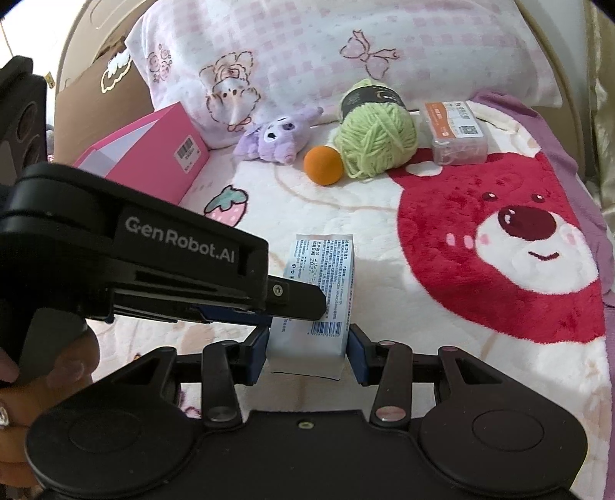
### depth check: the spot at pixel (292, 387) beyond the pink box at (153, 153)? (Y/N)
N

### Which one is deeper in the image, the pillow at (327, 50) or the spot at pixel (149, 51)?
The spot at pixel (149, 51).

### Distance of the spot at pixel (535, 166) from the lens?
About 0.201m from the camera.

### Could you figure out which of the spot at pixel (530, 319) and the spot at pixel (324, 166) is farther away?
I'd go with the spot at pixel (324, 166).

